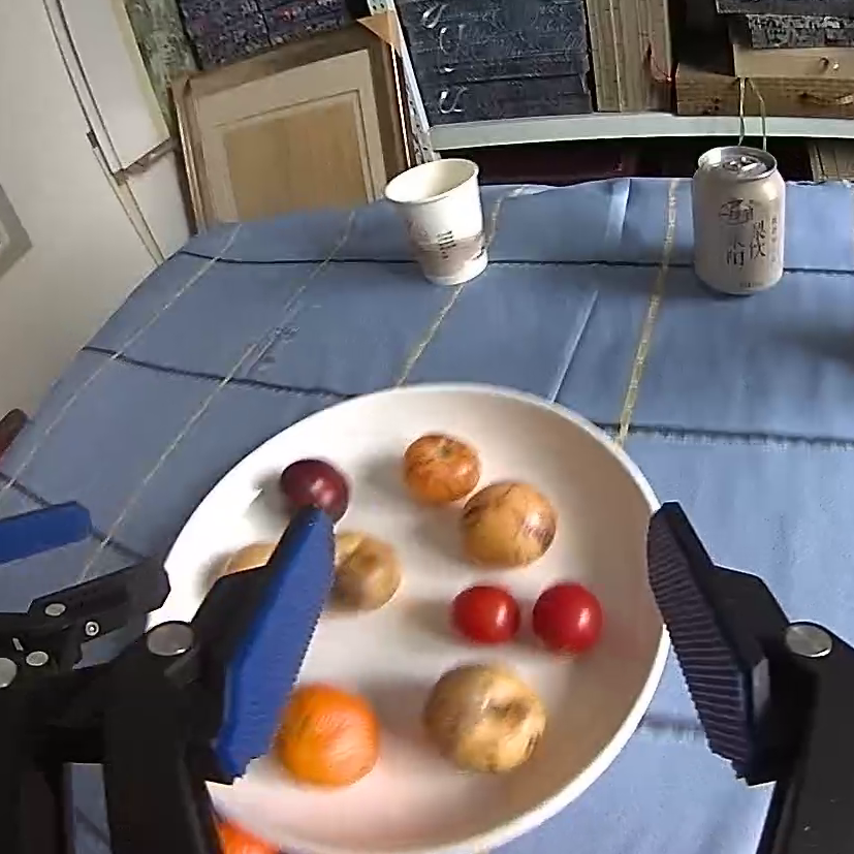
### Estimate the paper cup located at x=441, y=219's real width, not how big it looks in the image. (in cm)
~6.2 centimeters

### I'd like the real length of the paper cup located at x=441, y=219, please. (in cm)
~10.4 centimeters

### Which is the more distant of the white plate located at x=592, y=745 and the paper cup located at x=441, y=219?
the paper cup

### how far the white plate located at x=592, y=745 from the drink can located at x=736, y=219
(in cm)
~31.6 centimeters

